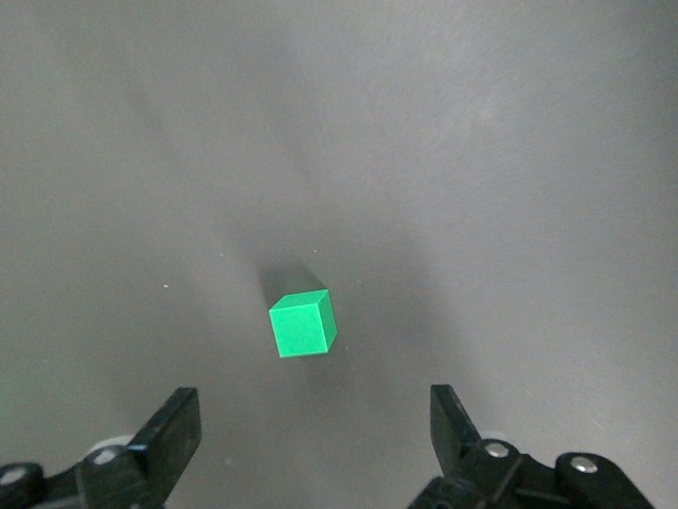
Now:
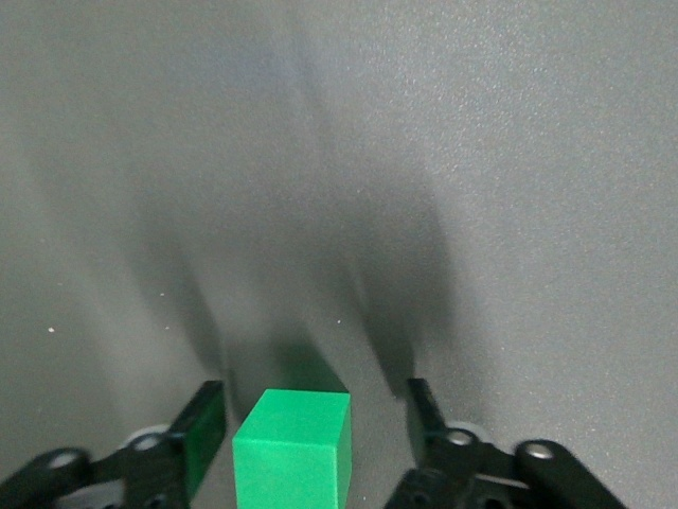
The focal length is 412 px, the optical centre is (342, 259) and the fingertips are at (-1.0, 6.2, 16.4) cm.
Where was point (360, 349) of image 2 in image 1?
[330, 265]
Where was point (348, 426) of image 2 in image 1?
[327, 301]
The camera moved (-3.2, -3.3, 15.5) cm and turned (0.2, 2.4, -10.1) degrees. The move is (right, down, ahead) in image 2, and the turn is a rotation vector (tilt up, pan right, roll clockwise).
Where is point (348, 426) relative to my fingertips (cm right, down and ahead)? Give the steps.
In image 1: (327, 301)
Lens distortion: small
Corrected for the turn = (327, 301) rotated by (-0.2, -2.4, 10.1) degrees = (302, 298)
Disparity in y = 298 - 426 = -128 px
Pixels from centre = 298 - 259 = 39 px
Depth = (focal length * move down - pixels from centre * move ahead) / disparity = (412 * (-3.3) - 39 * 15.5) / (-128) = (-1359.6 - 604.5) / (-128) = -1964.1 / (-128) = 15.3 cm
Right of the camera = (x - centre x) * depth / focal length = (348 - 342) * 15.3 / 412 = 0.2 cm
Down from the camera = (y - centre y) * depth / focal length = (426 - 259) * 15.3 / 412 = 6.2 cm
Offset = (right, down, depth) - fingertips = (0.2, 6.2, 15.3) - (-1.0, 6.2, 16.4) = (1.2, 0.0, -1.1) cm
Between the fingers? yes
